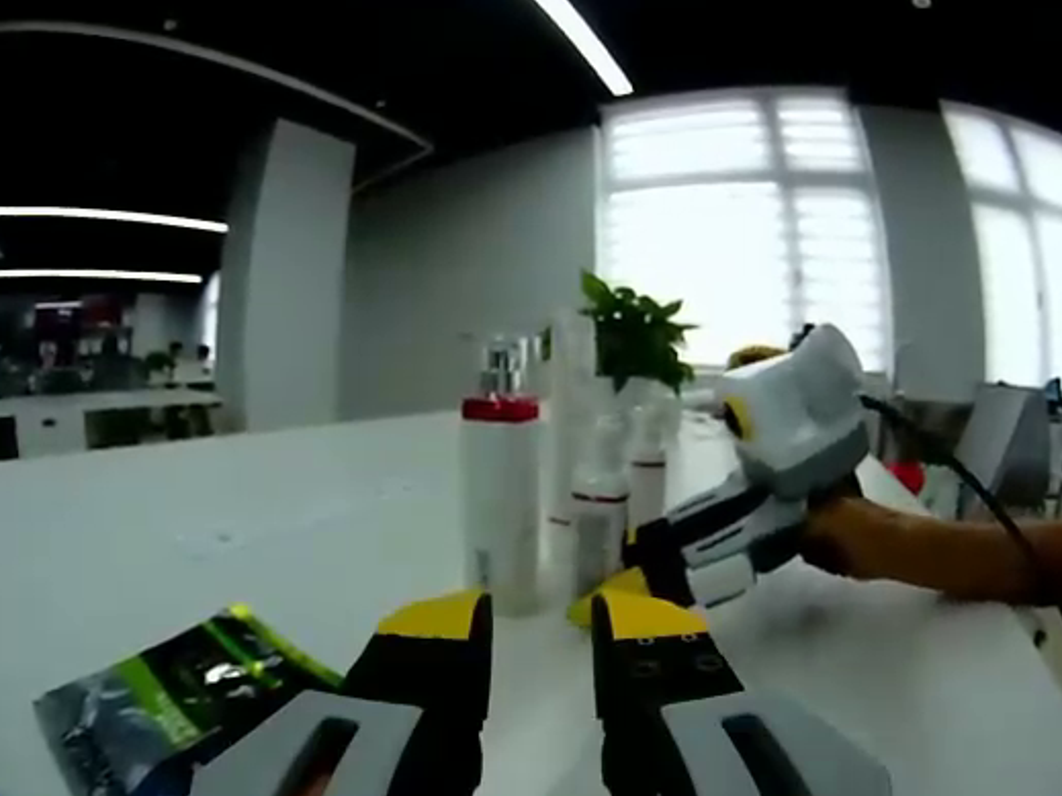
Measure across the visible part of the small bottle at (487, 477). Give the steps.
Real size ≈ 4.3 cm
Endpoints: (461, 477), (537, 477)
Size in pixels = 537 − 461 = 76 px
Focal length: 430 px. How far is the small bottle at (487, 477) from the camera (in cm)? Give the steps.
Depth = focal length × real size / size in pixels = 430 × 4.3 / 76 = 24.3 cm
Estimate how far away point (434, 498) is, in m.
0.468
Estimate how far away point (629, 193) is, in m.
2.374
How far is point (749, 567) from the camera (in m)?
0.171
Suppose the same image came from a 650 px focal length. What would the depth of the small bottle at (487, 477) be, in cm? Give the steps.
Depth = focal length × real size / size in pixels = 650 × 4.3 / 76 = 36.8 cm
